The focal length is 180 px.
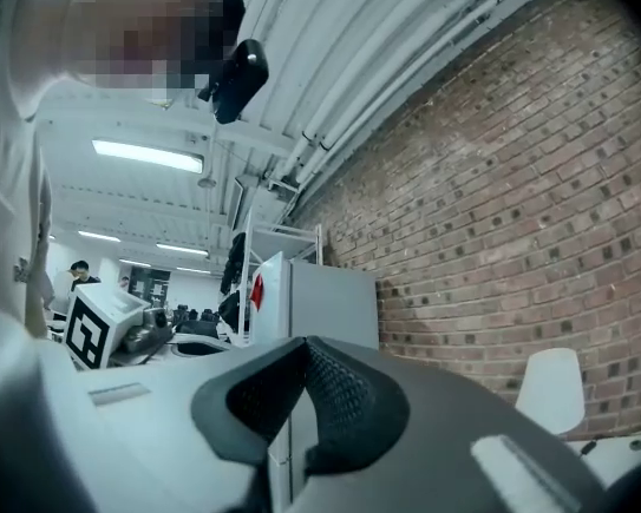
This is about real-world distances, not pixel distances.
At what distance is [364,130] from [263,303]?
136.7 centimetres

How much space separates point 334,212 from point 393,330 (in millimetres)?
1017

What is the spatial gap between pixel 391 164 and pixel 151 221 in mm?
4380

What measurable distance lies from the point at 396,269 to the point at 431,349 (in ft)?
1.39

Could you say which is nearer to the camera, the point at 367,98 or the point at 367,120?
the point at 367,98

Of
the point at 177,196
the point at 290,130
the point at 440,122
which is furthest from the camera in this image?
the point at 177,196

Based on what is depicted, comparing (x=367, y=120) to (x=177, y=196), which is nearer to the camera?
(x=367, y=120)

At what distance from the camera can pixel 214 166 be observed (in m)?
1.79

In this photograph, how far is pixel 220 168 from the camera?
1838 mm

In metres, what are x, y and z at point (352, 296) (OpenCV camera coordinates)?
(0.150, 0.188, 0.824)

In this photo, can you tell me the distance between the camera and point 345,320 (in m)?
0.77

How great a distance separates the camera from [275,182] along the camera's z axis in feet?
5.58

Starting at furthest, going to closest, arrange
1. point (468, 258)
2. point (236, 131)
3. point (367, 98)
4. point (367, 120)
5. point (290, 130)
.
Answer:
point (290, 130) > point (236, 131) > point (367, 120) > point (367, 98) > point (468, 258)

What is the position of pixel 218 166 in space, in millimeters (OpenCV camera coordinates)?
(-1213, -1084, 1809)

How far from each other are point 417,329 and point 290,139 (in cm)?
180.7

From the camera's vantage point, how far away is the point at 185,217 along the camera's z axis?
2.61 meters

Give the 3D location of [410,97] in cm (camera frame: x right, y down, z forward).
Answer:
(59.7, -101.4, 85.1)

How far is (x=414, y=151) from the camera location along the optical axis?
0.85 m

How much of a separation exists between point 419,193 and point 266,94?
1.40 m

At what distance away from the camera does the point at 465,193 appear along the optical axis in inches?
24.55

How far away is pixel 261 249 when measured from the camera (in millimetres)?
1583

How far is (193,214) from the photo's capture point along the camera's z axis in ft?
8.78

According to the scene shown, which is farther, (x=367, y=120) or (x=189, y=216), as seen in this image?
(x=189, y=216)
